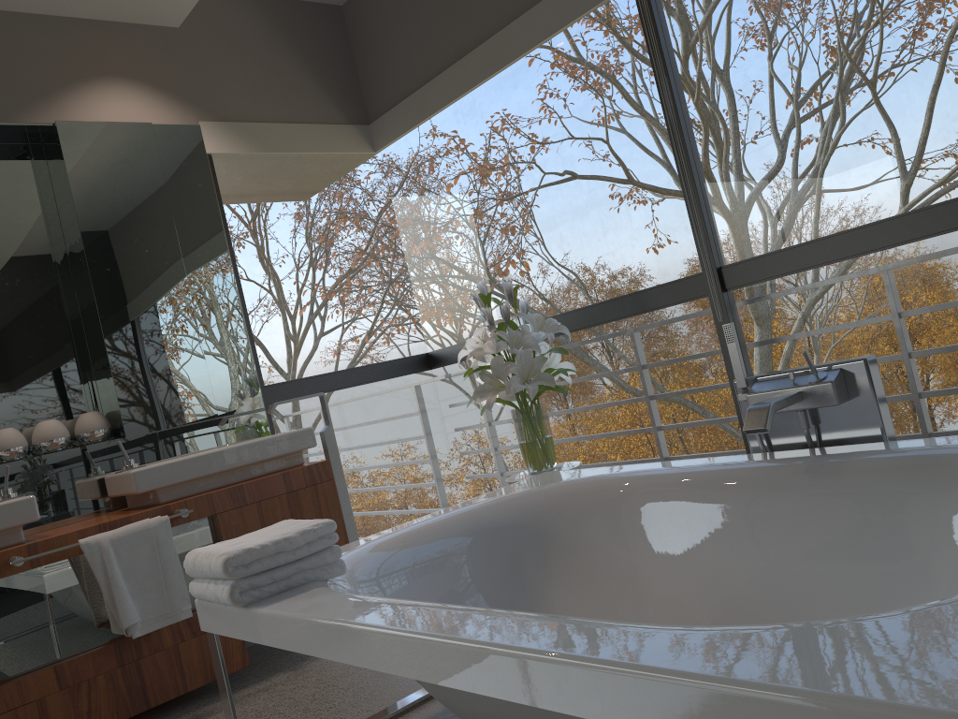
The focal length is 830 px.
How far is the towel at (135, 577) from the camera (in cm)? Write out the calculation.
Edges: (121, 527), (153, 631)
Actual size ≈ 36.6 cm
Size in pixels = √((153 - 121)² + (631 - 527)²) = 109 px
Depth = focal length × actual size / size in pixels = 830 × 36.6 / 109 = 278.7 cm
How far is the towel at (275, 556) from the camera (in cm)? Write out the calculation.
Edges: (189, 586), (337, 540)
Actual size ≈ 39.6 cm
Size in pixels = √((337 - 189)² + (586 - 540)²) = 155 px
Depth = focal length × actual size / size in pixels = 830 × 39.6 / 155 = 212.1 cm
